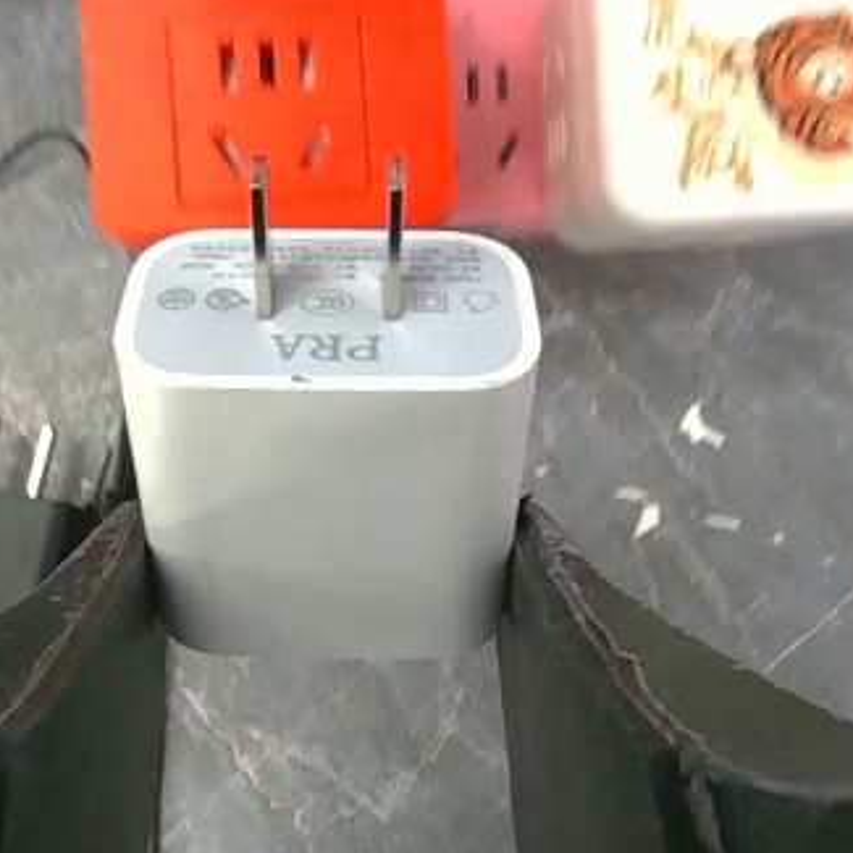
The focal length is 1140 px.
(1) The white charger plug at pixel <326, 353> stays where it is. Does the white tiger-print cube socket at pixel <736, 24> need to be moved left or right to reach it?
Solution: left
(2) Is the white tiger-print cube socket at pixel <736, 24> supposed to come closer to the camera or go farther from the camera to get to the white charger plug at pixel <326, 353>?
Solution: closer
(3) In this photo, which way must the white charger plug at pixel <326, 353> travel vertically to reach the white tiger-print cube socket at pixel <736, 24>: up or down?
Solution: up
